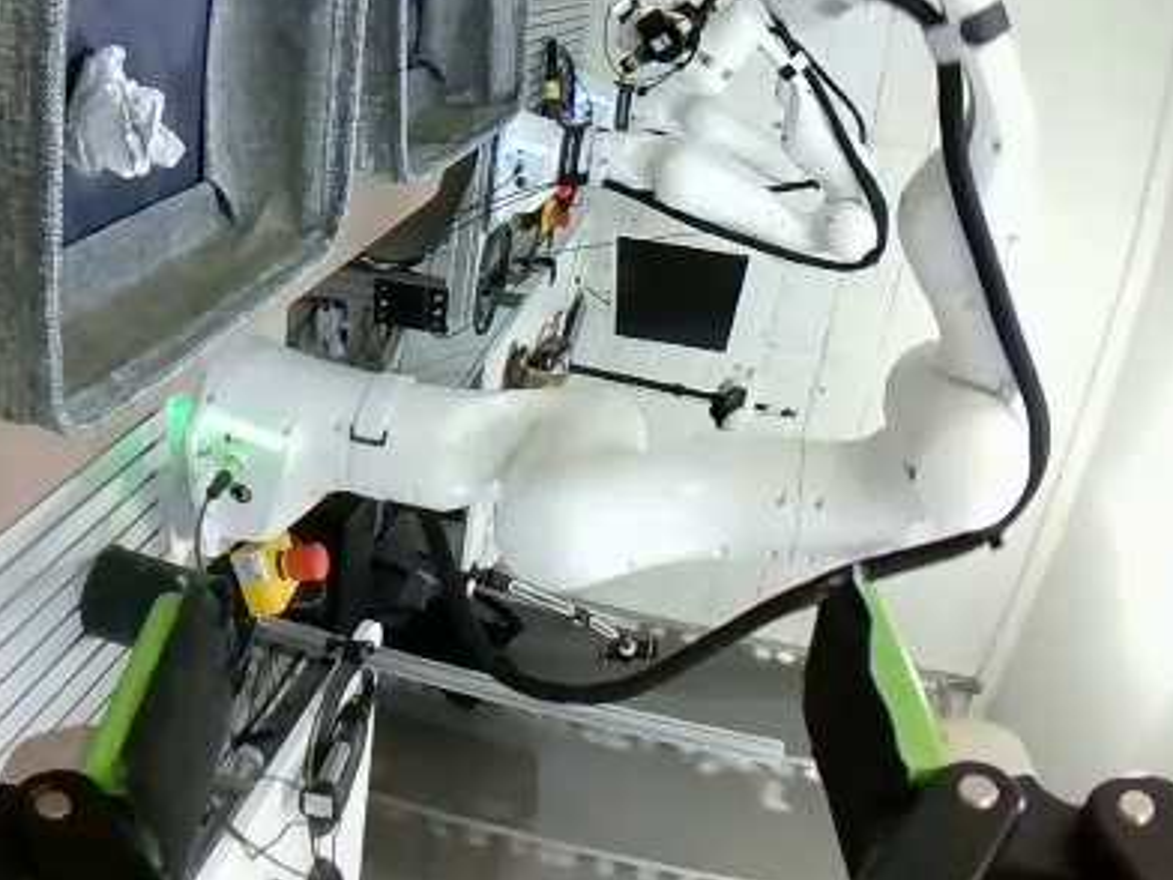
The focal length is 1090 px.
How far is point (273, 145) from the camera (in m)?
0.596
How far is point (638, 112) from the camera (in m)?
2.191
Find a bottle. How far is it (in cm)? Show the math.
Location: (270, 567)
Edges: (241, 587), (327, 559)
Apparent span = √((327 - 241)² + (587 - 559)²) = 90 px
Physical span ≈ 9.1 cm
Depth = focal length · physical span / apparent span = 1090 · 9.1 / 90 = 110.2 cm
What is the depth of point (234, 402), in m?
0.943
